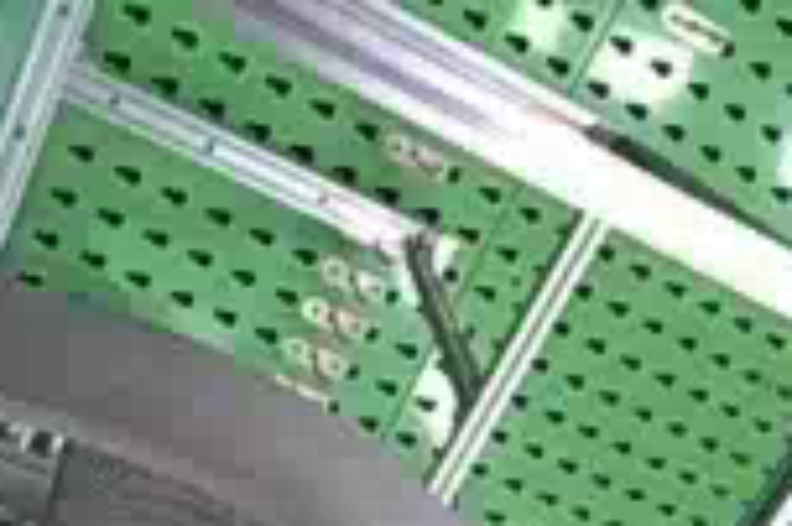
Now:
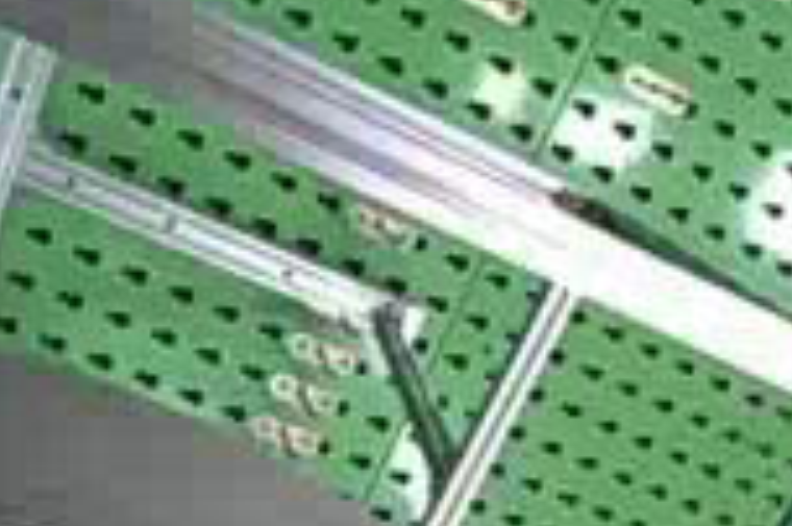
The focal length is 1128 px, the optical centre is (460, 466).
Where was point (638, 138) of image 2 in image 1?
[674, 76]
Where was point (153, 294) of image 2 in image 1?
[191, 215]
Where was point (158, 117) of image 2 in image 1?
[201, 39]
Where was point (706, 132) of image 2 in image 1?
[741, 73]
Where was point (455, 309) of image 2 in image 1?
[486, 241]
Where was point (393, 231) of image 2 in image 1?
[427, 161]
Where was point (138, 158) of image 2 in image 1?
[179, 80]
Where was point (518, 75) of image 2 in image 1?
[557, 8]
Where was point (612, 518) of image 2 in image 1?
[630, 452]
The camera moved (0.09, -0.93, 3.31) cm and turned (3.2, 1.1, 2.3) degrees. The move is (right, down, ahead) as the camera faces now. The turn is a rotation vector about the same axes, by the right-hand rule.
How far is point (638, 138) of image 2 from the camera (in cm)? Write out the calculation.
In image 1: (674, 76)
Lens distortion: small
Corrected for the turn = (674, 76) rotated by (-3.2, -1.1, -2.3) degrees = (634, 139)
Shift in x = 634 - 638 = -4 px, too small to triangulate
Depth by eye: about 119.1 cm
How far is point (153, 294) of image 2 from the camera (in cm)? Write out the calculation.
In image 1: (191, 215)
Lens distortion: small
Corrected for the turn = (191, 215) rotated by (-3.2, -1.1, -2.3) degrees = (162, 291)
Shift in x = 162 - 153 = 9 px, too small to triangulate
Depth by eye: about 116.0 cm
